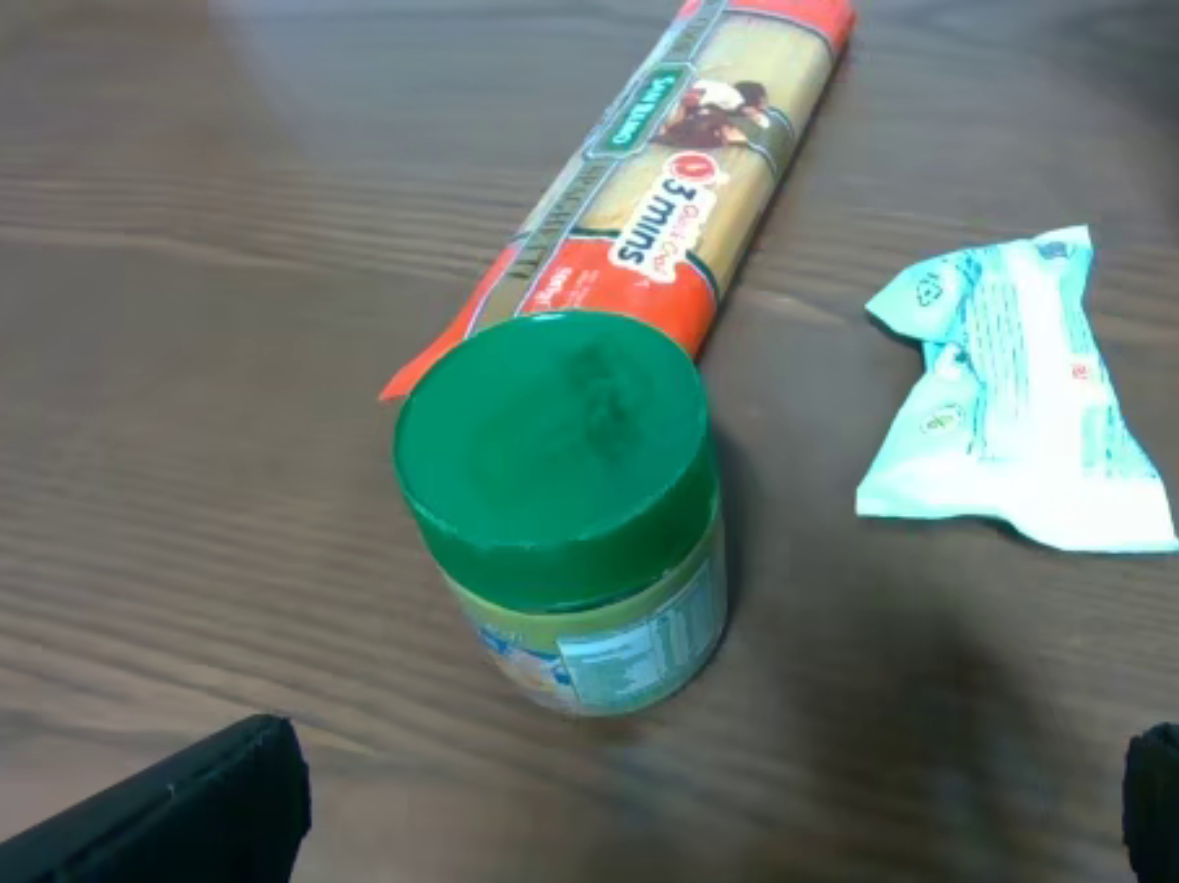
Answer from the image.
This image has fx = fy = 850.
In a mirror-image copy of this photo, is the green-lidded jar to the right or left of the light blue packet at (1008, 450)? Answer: Right
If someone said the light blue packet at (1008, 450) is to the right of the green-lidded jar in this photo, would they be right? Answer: Yes
